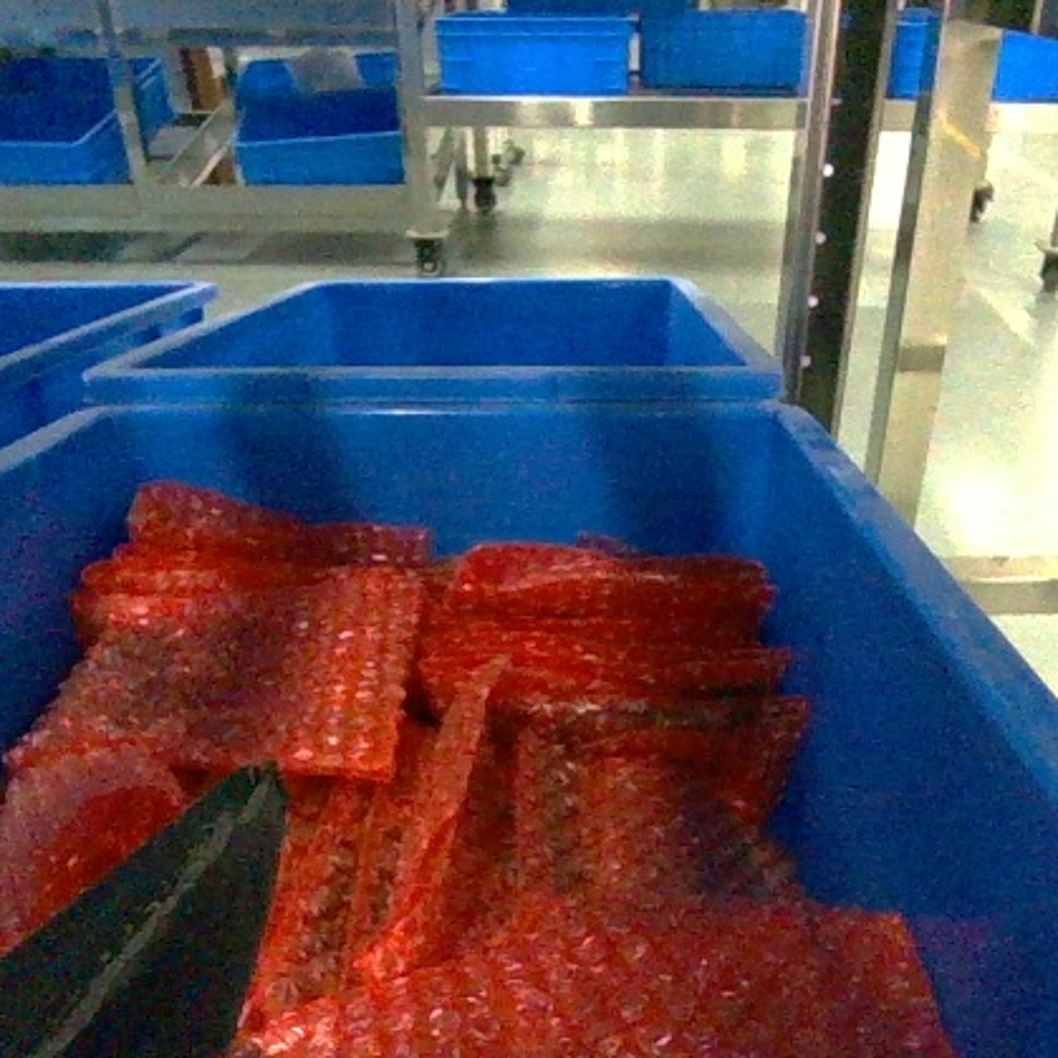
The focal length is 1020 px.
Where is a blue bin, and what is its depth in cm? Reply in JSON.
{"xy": [521, 339], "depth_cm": 93.3}
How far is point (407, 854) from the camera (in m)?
0.296
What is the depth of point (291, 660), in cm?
38.5
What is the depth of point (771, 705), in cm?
40.9
